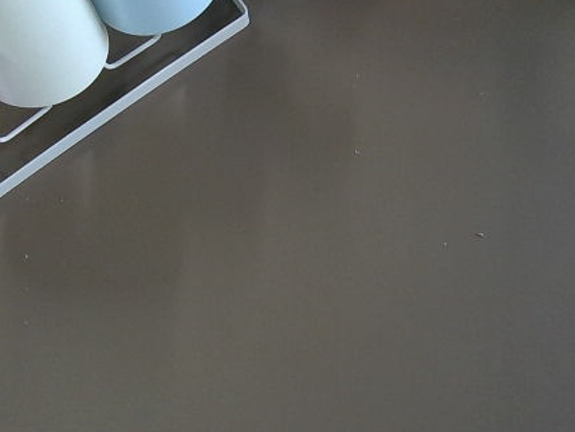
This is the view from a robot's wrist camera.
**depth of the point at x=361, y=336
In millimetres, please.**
approx. 385 mm

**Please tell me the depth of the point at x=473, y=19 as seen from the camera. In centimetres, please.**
approx. 42.0 cm

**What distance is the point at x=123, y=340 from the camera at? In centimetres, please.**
approx. 38.7 cm

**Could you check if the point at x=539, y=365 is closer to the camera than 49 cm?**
yes

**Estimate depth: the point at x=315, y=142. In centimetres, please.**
approx. 40.8 cm

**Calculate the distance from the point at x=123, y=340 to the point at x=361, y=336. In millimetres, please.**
approx. 147 mm

